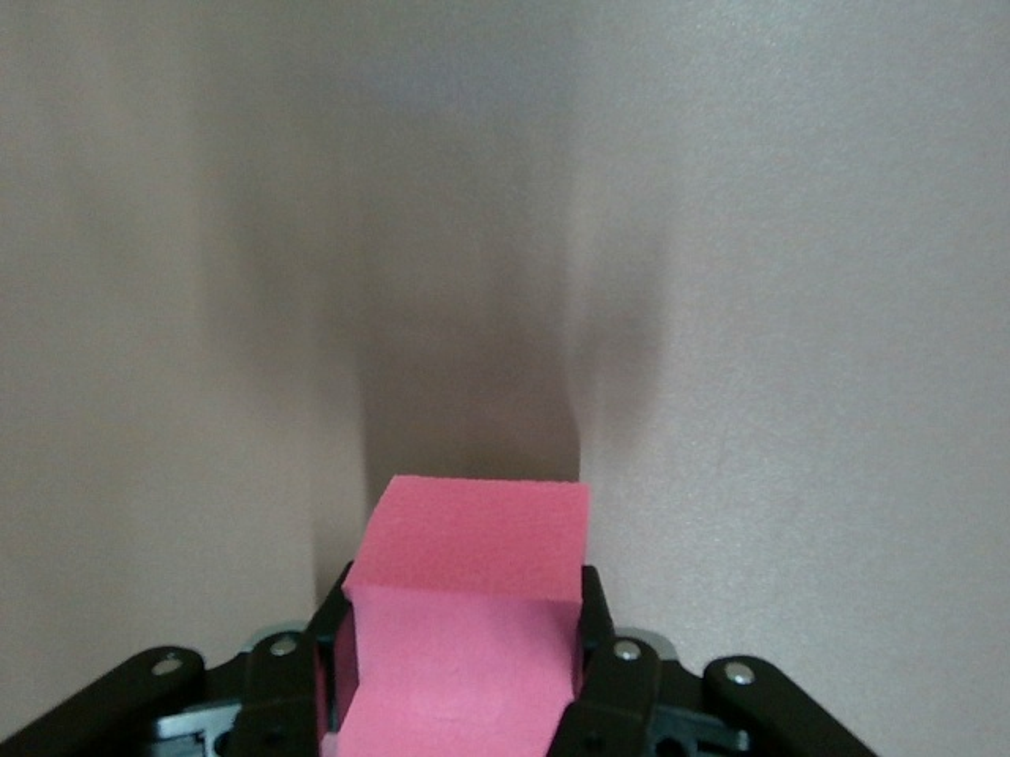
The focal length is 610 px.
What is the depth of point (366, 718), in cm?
13.8
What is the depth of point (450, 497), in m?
0.164
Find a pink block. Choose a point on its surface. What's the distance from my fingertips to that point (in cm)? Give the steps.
Where the fingertips would meet: pixel (471, 616), depth: about 16.4 cm
Pink block: pixel (464, 582), depth: about 13.2 cm
Ahead = object depth - fingertip depth = 13.2 - 16.4 = -3.2 cm
Right of the fingertips: about 0.1 cm
Down from the fingertips: about -1.9 cm
Distance = sqrt(ahead^2 + right^2 + down^2) = sqrt((-3.2)^2 + 0.1^2 + (-1.9)^2) = 3.7 cm
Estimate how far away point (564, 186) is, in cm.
17.9
